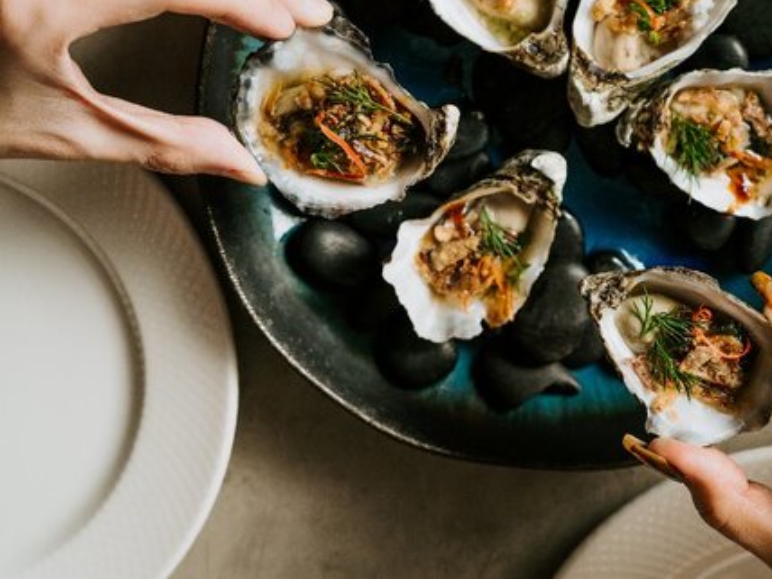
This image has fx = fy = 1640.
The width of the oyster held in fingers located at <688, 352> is 5.6cm.
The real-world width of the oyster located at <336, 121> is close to 6.1cm.
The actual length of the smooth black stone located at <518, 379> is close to 4.0cm.
